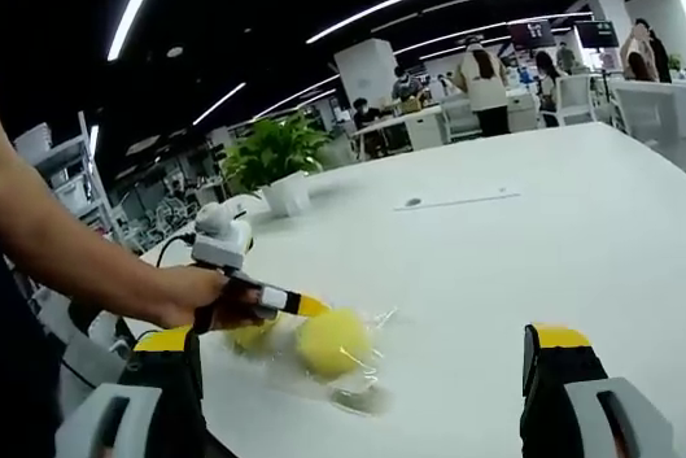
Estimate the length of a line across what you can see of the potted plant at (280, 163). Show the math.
Actual size ~ 26.3 cm
Opposite edges: (259, 189), (311, 127)
Apparent size = sqrt((311 - 259)**2 + (189 - 127)**2) = 81 px
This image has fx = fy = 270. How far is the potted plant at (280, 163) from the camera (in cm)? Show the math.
Depth = focal length * actual size / apparent size = 270 * 26.3 / 81 = 87.7 cm
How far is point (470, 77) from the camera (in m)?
2.246
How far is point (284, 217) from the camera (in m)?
0.904
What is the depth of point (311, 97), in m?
5.520
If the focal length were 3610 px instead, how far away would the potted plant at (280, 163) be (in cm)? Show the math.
Depth = focal length * actual size / apparent size = 3610 * 26.3 / 81 = 1172.1 cm
